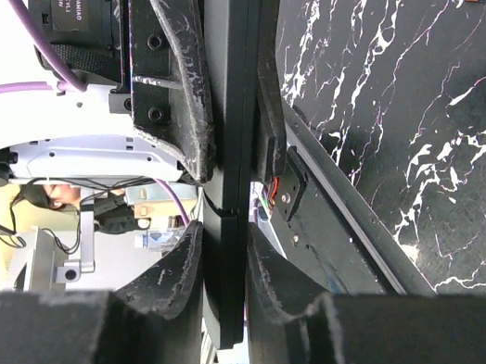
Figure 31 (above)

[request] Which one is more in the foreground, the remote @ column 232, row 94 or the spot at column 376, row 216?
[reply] remote @ column 232, row 94
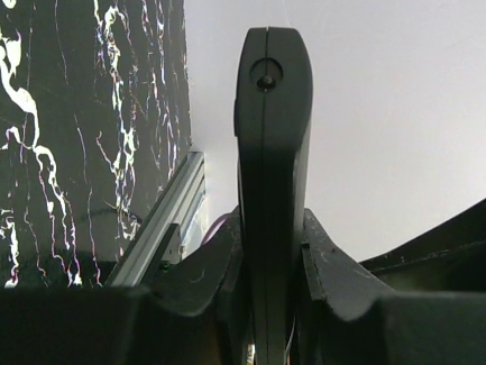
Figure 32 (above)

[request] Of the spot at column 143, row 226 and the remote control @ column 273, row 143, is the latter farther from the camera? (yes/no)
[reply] No
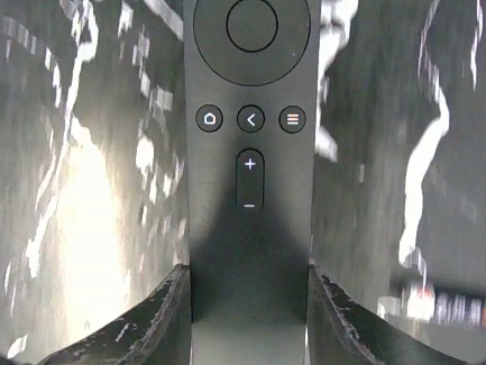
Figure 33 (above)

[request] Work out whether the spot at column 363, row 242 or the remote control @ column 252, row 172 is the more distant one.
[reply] spot at column 363, row 242
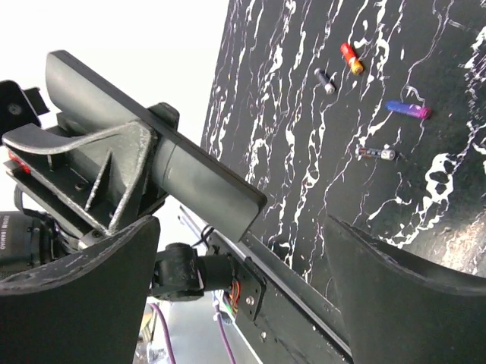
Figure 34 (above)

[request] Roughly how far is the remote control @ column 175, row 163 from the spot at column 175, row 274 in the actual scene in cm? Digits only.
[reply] 33.7
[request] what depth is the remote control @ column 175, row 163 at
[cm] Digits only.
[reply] 15.9
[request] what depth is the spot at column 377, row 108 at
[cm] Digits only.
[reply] 32.3
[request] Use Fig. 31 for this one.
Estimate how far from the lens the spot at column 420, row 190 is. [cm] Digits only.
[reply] 29.1
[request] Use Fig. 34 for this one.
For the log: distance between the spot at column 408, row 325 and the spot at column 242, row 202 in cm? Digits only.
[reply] 9.2
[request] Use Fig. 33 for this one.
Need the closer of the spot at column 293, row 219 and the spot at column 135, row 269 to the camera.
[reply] spot at column 293, row 219
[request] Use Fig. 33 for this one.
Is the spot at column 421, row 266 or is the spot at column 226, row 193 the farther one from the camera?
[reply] spot at column 421, row 266
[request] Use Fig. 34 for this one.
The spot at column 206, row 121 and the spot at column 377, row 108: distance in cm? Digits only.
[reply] 45.0
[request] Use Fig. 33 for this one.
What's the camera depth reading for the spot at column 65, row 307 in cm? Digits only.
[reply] 16.1
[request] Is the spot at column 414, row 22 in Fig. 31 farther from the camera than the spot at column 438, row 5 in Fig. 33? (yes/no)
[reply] Yes
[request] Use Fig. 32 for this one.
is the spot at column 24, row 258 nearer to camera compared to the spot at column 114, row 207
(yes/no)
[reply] Yes
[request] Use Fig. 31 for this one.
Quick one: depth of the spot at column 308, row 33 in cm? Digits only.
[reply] 46.1
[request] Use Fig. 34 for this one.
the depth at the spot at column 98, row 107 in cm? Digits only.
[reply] 16.6
